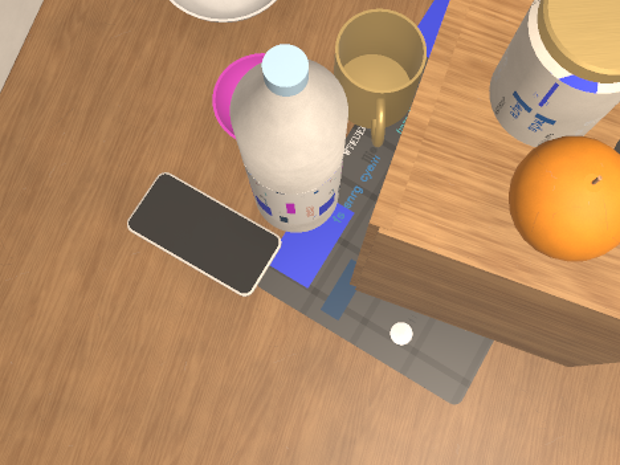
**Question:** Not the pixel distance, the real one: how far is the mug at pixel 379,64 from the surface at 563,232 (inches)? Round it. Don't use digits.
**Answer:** Seventeen inches.

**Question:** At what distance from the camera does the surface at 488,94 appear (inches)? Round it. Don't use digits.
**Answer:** Nineteen inches.

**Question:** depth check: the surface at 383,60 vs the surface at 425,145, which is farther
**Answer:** The surface at 383,60.

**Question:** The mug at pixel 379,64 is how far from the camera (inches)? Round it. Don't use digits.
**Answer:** Thirty-two inches.

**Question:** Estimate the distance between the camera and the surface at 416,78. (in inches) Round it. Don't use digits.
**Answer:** Twenty-seven inches.

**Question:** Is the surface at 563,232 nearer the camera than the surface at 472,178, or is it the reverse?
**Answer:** The surface at 563,232.

